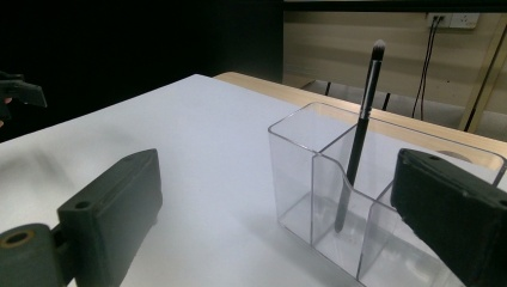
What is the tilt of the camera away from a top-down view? 58°
